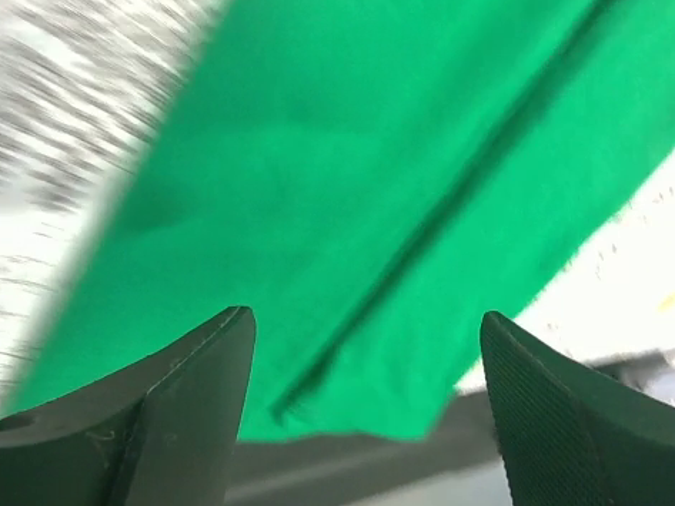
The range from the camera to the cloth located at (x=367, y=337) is 26.2 centimetres.
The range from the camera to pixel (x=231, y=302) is 21.3 centimetres.
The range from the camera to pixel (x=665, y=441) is 6.2 centimetres.
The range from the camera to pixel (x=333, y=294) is 23.2 centimetres.
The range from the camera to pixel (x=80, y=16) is 13.1 centimetres.
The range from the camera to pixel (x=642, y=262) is 35.8 centimetres.
